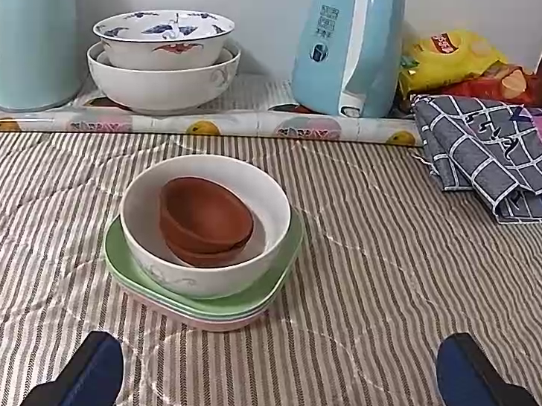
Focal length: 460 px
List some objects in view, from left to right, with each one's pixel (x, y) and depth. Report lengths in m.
green plate: [120, 262]; 0.317 m
white bowl: [142, 91]; 0.481 m
brown bowl: [198, 216]; 0.344 m
white bowl: [200, 31]; 0.594 m
brown bowl: [202, 260]; 0.317 m
white bowl: [270, 207]; 0.345 m
yellow chip bag: [435, 61]; 0.616 m
red snack bag: [511, 83]; 0.571 m

